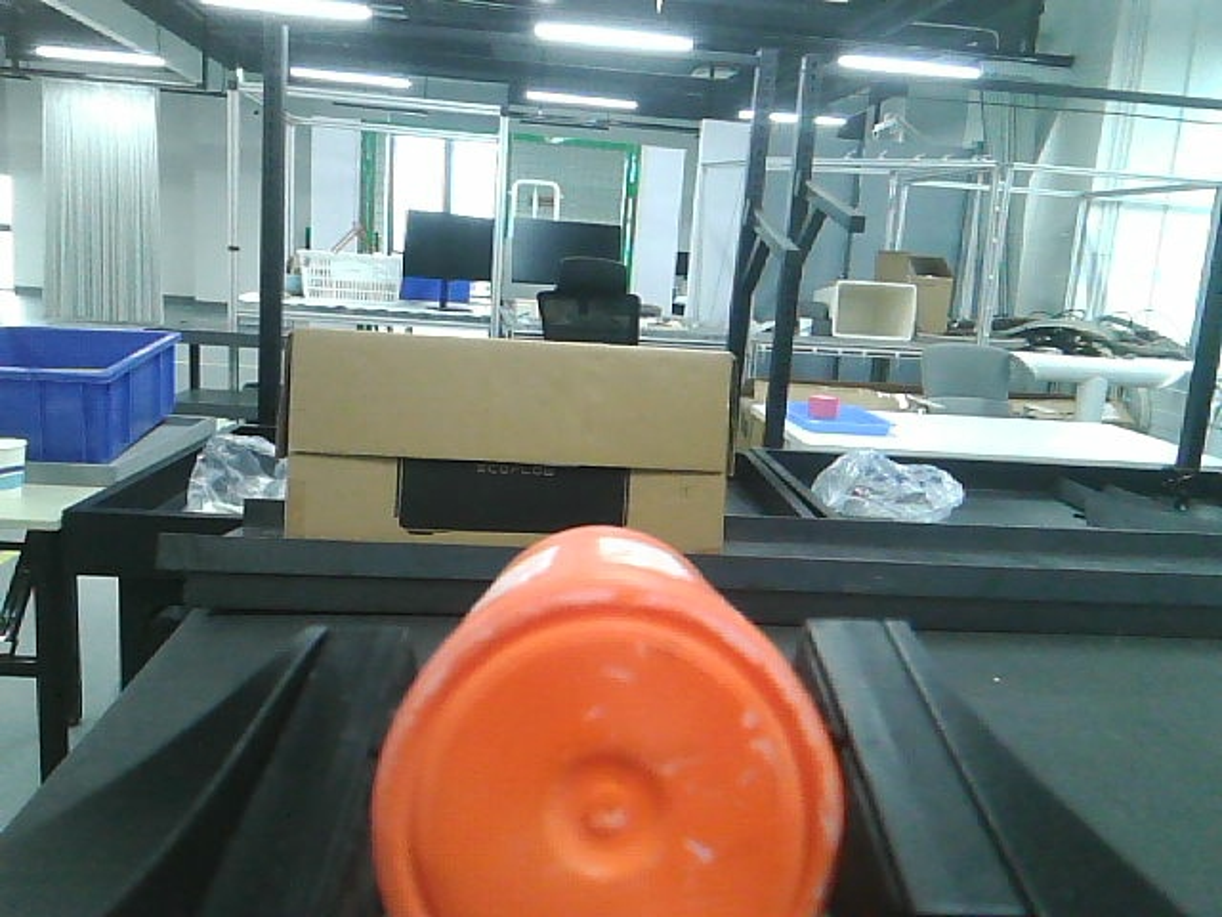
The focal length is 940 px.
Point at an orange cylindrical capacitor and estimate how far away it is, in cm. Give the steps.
Pixel: (608, 755)
Edge pixels: (392, 721), (821, 721)
Size in pixels = 821 - 392 = 429 px
Physical size: about 3.8 cm
Depth = focal length * physical size / size in pixels = 940 * 3.8 / 429 = 8.3 cm
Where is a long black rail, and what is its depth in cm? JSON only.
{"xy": [955, 570], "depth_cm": 101.9}
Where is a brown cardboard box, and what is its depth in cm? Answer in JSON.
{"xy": [506, 430], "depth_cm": 97.5}
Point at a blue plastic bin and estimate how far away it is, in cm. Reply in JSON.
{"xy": [77, 392], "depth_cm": 145.7}
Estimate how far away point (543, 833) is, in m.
0.080
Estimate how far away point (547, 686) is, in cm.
8.3
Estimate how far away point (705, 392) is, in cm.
99.6
